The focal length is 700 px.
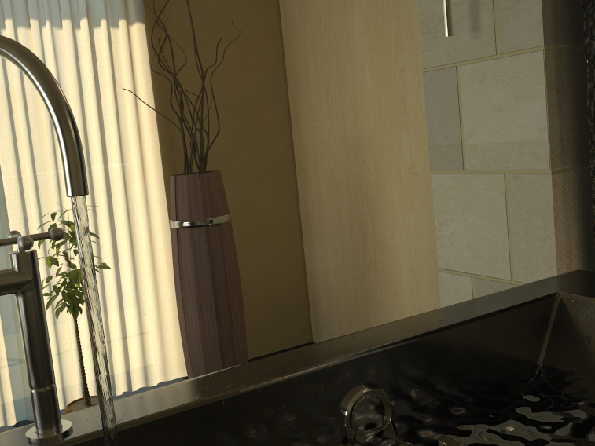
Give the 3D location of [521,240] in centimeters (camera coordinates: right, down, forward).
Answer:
(61, 5, 187)

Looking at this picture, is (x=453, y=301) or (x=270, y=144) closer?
(x=453, y=301)

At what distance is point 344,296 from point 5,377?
1493 mm

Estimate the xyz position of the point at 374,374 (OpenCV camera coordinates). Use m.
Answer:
(0.12, 0.23, 1.05)

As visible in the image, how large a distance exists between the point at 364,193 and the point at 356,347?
200cm

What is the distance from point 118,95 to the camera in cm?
300

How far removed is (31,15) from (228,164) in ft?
3.47

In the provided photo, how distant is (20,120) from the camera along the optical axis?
9.27 feet

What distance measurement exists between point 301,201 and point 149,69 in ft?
3.22

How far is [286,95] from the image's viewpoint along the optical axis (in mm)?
3463

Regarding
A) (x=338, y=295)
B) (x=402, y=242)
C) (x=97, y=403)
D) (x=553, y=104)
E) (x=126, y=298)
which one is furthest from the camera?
(x=338, y=295)

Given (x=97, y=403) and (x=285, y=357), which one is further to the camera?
(x=97, y=403)

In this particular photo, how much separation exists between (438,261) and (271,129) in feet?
4.90

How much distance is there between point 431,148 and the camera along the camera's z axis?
2.12 m

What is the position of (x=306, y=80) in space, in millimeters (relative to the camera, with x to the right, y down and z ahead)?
(41, -678, 3300)

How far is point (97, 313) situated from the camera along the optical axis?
654 millimetres

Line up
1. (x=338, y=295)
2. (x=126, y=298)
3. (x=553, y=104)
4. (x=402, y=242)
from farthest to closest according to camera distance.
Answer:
1. (x=338, y=295)
2. (x=126, y=298)
3. (x=402, y=242)
4. (x=553, y=104)

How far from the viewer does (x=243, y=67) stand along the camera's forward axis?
131 inches

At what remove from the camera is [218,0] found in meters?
3.25

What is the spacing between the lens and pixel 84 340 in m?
3.00

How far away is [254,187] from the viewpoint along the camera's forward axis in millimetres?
3403

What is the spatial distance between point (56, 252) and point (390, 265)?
52.5 inches

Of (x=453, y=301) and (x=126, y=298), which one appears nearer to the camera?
(x=453, y=301)
